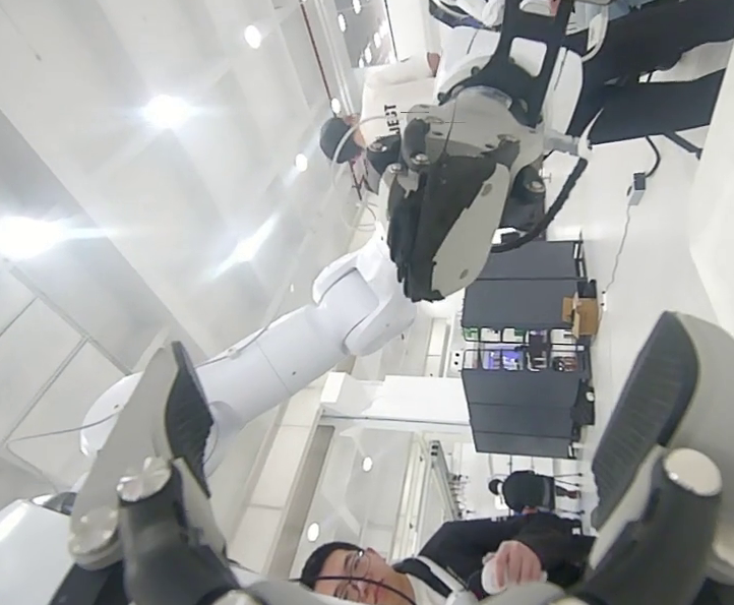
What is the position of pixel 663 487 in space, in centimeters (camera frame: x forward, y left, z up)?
(6.3, -4.5, -2.8)

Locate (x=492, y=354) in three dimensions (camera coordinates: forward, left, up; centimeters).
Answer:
(470.6, -136.1, -55.7)

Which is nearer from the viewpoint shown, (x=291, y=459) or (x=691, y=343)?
(x=691, y=343)

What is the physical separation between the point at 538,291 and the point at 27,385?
4.609 meters

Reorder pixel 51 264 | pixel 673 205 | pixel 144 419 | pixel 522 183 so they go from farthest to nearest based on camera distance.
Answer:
pixel 51 264 > pixel 673 205 > pixel 522 183 > pixel 144 419

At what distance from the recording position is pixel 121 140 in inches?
165.28

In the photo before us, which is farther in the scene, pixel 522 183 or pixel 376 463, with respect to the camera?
pixel 376 463

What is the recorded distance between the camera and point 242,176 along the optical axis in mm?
5305

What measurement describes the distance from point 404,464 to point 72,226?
4430mm

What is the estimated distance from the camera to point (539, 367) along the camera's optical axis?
445.4cm

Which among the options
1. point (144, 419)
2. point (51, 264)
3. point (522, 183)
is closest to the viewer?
point (144, 419)

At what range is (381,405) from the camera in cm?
563.1

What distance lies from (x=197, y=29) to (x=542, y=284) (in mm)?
4276

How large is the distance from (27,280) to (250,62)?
10.504 feet

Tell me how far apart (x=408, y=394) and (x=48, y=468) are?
3.553 metres

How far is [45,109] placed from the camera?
12.236 feet

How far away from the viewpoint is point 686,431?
0.225 ft

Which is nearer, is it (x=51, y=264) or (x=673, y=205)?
(x=673, y=205)

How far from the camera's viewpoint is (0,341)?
3.825 meters

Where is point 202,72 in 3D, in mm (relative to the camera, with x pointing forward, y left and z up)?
(4790, 1617, 2311)

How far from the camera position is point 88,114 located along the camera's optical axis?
3.972 meters

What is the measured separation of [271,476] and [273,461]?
0.169 m

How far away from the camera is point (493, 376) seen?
183.95 inches
